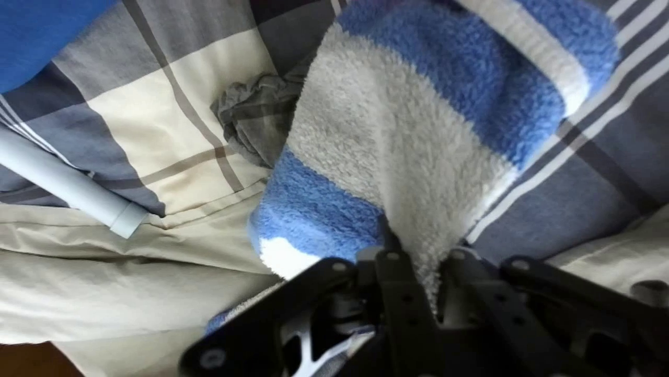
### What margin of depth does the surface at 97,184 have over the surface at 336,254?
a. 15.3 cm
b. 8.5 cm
a.

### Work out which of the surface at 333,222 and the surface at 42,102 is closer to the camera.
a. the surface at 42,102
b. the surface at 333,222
b.

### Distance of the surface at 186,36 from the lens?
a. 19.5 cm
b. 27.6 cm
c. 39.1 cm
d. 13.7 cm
b.

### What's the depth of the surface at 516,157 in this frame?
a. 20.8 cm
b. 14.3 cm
b.

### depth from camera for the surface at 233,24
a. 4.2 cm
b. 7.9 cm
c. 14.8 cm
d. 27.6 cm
d.

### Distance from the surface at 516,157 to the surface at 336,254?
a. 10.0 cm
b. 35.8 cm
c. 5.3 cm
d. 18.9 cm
a.

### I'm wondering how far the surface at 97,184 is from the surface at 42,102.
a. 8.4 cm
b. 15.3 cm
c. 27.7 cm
a.

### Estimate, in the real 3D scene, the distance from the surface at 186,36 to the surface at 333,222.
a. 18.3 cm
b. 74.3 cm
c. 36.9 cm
a.

